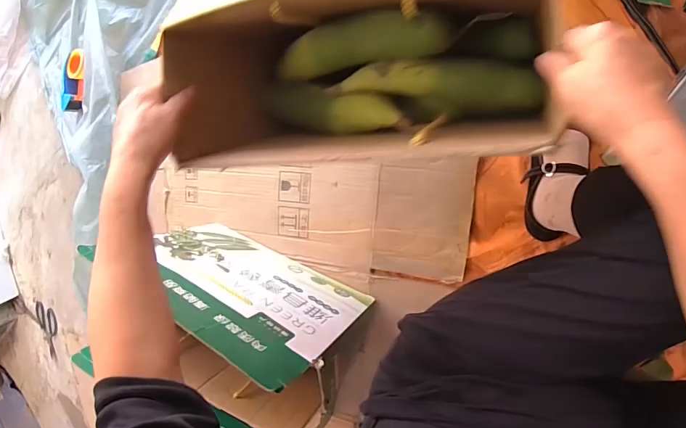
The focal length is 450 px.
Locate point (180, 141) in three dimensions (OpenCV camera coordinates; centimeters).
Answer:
(-16.0, -7.1, 40.9)

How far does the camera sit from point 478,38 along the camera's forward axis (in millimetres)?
442

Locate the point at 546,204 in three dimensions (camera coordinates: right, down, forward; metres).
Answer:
(0.276, -0.017, 0.564)

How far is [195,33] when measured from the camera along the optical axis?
1.298 ft

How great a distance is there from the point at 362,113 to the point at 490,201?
0.300m

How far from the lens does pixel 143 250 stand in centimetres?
34.7

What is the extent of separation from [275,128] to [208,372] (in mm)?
371

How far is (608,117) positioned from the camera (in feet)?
0.730

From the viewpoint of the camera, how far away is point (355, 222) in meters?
0.764

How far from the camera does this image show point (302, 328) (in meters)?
0.574

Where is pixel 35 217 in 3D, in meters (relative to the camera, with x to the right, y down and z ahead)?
(-0.990, -0.024, 1.164)

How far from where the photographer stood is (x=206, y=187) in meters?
0.863

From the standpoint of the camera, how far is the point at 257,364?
45.9cm

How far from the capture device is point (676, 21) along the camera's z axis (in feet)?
1.686
